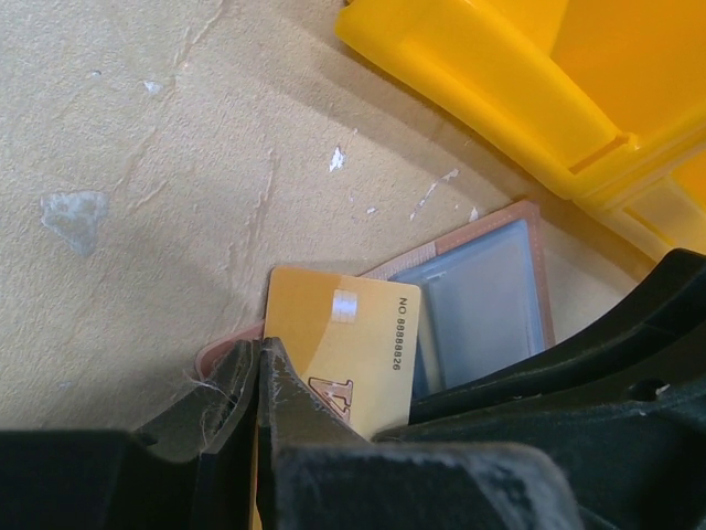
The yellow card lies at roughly 157 mm from the camera.
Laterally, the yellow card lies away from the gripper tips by 26 mm right.
